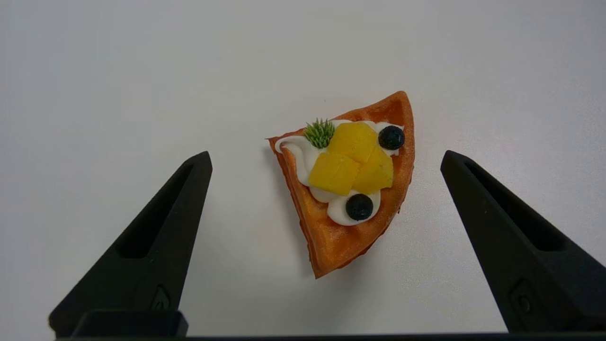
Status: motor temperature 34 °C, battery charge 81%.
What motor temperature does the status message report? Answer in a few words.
34 °C
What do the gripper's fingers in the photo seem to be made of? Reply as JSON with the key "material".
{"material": "plastic"}
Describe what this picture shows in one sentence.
A wedge-shaped piece of waffle, topped with white cream, yellow fruit-like chunks, two dark berries and a green sprig, lies on a pale surface between two black gripper fingers.
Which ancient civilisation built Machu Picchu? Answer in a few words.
The Inca
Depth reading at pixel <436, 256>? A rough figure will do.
Around 19 centimeters
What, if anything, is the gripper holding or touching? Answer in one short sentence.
The gripper isn't holding or touching anything.
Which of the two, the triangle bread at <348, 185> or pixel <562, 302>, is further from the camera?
The triangle bread at <348, 185>
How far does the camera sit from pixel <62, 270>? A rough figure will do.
Around 22 centimeters
